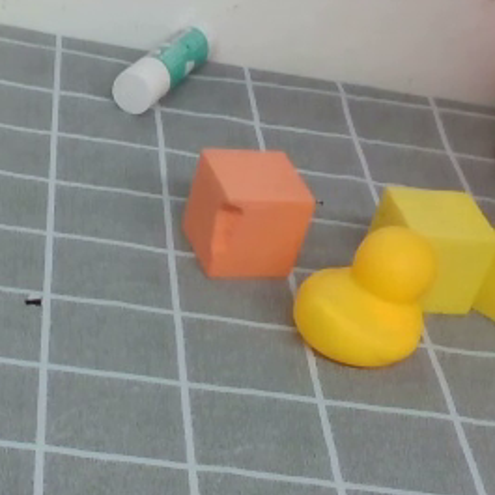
The yellow duck: how wide (millimeters)? 42
Compute the depth of the yellow duck in camera coordinates. Measure in millimeters. 420
